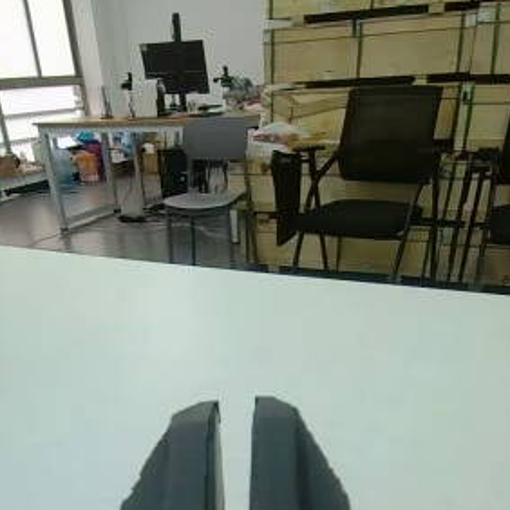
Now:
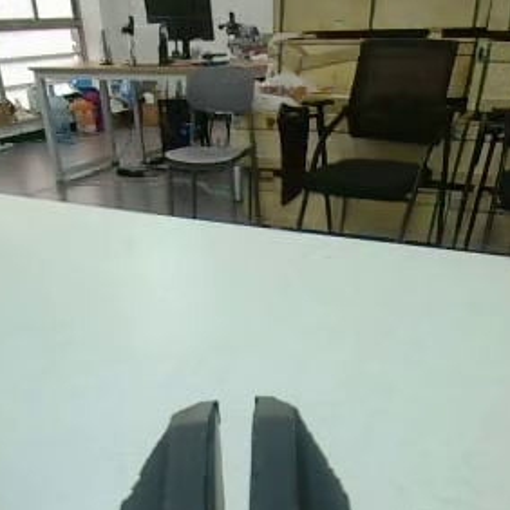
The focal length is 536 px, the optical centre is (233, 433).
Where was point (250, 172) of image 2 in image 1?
[246, 215]
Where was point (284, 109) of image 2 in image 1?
[277, 155]
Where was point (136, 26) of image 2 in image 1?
[134, 81]
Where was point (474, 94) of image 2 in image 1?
[461, 135]
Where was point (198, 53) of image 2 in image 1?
[194, 105]
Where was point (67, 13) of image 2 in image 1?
[69, 71]
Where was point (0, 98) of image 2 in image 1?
[6, 152]
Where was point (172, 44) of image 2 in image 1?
[169, 97]
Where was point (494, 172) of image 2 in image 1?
[483, 208]
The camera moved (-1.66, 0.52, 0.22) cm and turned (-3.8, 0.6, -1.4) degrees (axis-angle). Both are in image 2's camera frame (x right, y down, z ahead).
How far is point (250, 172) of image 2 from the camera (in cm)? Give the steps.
Match in image 1: (246, 215)
Lens distortion: small
With the camera's turn undone = (246, 215) rotated by (3.8, -0.6, 1.4) degrees = (247, 173)
Disparity in x = 247 - 250 = -3 px, too small to triangulate
Depth by eye ≈ 267.3 cm
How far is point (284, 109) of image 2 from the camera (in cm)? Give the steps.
Match in image 1: (277, 155)
Lens distortion: small
With the camera's turn undone = (277, 155) rotated by (3.8, -0.6, 1.4) degrees = (280, 110)
Disparity in x = 280 - 284 = -4 px, too small to triangulate
Depth by eye ≈ 212.2 cm
